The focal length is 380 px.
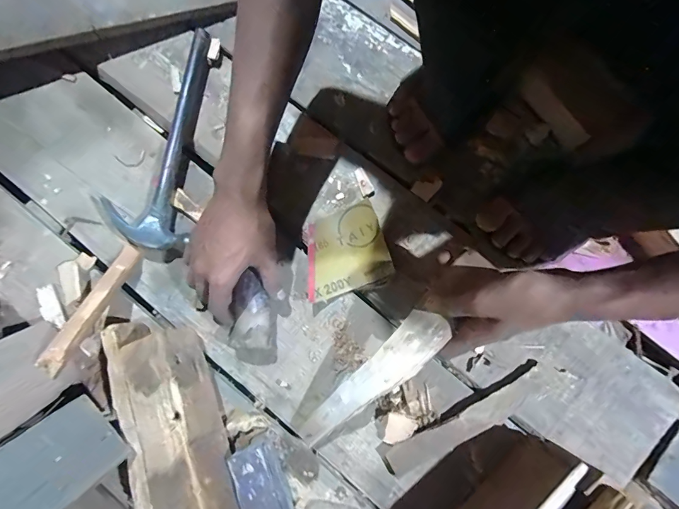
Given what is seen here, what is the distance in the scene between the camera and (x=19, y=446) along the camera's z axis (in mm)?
339

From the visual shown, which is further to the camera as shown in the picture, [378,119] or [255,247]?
[378,119]

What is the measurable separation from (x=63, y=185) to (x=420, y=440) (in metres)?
0.567

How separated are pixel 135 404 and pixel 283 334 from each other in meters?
0.179

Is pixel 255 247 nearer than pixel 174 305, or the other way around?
pixel 255 247

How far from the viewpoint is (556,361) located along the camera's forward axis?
483 millimetres

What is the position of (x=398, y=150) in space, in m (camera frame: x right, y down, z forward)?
(0.079, -0.141, 0.520)

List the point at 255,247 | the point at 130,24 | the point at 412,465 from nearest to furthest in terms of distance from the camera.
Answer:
1. the point at 255,247
2. the point at 412,465
3. the point at 130,24

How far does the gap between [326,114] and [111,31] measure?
0.310m

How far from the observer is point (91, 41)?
512 mm

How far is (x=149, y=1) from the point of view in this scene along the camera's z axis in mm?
519

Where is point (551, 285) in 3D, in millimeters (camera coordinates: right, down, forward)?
(180, 26, 327)

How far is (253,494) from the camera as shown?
0.403 m

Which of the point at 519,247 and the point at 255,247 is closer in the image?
the point at 255,247

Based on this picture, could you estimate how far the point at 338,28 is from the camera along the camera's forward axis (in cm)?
56.1

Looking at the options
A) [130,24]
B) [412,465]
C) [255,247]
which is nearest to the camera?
[255,247]

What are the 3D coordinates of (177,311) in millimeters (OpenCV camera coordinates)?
(-208, 73, 484)

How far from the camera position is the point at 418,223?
512 mm

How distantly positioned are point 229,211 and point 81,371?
0.951ft

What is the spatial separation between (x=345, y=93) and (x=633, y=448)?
585 millimetres

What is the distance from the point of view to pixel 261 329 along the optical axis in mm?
444

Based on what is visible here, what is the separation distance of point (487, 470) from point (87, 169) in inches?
25.03

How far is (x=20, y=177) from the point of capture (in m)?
0.511
